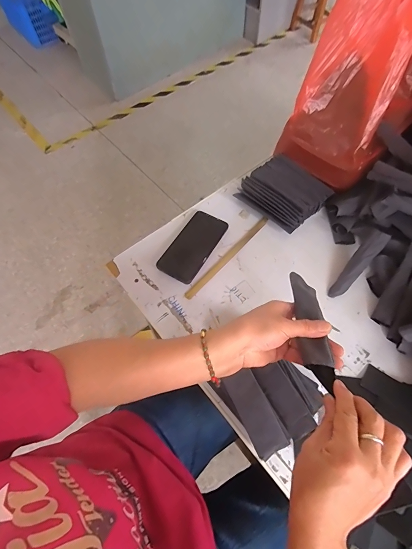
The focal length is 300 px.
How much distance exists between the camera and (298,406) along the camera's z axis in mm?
436

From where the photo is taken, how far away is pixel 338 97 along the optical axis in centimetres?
57.7

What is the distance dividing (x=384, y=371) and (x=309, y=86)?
53.7cm

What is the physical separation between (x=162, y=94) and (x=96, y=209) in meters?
1.083

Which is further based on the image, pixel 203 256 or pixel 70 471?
pixel 203 256

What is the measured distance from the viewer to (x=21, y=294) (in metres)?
1.410

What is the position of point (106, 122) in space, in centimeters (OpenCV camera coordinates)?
(-67.4, -103.9, 206.7)

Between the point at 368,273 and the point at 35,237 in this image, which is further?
the point at 35,237

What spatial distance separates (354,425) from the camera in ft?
0.921

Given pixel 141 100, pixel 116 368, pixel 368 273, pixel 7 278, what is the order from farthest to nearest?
pixel 141 100, pixel 7 278, pixel 368 273, pixel 116 368

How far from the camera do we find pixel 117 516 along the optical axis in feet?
0.909

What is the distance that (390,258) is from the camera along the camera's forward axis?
0.561m

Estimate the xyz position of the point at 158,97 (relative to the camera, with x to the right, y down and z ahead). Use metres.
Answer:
(-0.335, -1.255, 2.150)

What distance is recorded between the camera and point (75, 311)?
4.545 ft

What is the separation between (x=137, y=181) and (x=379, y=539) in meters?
1.772

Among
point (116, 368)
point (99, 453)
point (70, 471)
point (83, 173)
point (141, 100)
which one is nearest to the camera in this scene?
point (70, 471)

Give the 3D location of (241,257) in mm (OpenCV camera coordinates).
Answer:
(72, -33, 610)

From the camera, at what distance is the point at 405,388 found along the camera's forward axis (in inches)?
19.63

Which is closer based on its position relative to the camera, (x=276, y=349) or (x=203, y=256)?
(x=276, y=349)

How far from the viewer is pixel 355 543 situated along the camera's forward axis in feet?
1.342

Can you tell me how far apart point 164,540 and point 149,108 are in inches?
90.69

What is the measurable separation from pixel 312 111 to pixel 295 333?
0.469m

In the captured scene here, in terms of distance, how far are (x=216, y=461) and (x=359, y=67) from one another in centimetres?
122.6
